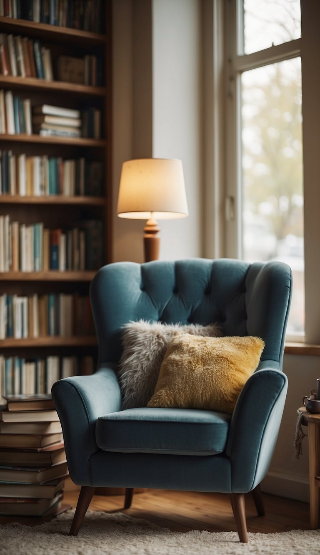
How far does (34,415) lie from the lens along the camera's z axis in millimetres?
2521

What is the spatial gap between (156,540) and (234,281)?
1121mm

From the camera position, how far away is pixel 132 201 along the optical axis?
278cm

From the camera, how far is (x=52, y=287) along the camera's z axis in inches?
137

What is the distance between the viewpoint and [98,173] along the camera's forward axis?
339 centimetres

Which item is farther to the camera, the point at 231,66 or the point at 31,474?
the point at 231,66

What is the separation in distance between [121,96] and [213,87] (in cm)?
53

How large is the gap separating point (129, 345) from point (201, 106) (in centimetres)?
161

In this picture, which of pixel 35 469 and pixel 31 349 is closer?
pixel 35 469

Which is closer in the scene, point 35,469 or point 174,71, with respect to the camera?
point 35,469

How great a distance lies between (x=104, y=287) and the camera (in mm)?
2668

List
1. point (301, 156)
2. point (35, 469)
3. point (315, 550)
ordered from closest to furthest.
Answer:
1. point (315, 550)
2. point (35, 469)
3. point (301, 156)

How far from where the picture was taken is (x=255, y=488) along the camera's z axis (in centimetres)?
240

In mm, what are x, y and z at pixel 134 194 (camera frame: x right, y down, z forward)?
(-121, -391, 2779)

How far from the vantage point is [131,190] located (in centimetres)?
279

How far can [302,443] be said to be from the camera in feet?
9.09

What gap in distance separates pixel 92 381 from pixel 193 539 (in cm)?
70

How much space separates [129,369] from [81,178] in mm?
1325

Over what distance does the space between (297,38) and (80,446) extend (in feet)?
7.47

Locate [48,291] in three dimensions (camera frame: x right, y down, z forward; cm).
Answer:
(-65, 8, 346)

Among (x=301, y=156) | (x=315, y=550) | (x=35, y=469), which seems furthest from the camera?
(x=301, y=156)

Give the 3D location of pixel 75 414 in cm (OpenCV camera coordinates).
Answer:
(-31, 50, 215)

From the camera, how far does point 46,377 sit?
3207mm
